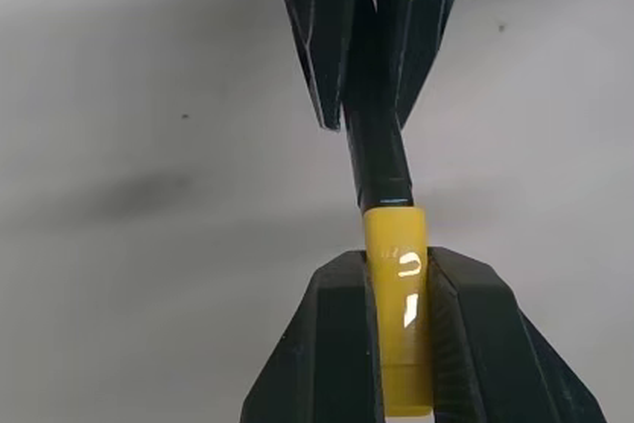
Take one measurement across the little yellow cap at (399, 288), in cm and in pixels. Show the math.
Real span ≈ 3.1 cm
Edge pixels: (394, 208), (408, 416)
Apparent span = √((408 - 394)² + (416 - 208)²) = 208 px
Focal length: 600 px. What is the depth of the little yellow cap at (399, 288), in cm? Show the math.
Depth = focal length × real span / apparent span = 600 × 3.1 / 208 = 8.9 cm
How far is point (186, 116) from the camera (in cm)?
21.2
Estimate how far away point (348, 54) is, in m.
0.112
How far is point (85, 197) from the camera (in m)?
0.207
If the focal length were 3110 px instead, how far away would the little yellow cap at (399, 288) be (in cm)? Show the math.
Depth = focal length × real span / apparent span = 3110 × 3.1 / 208 = 46.4 cm
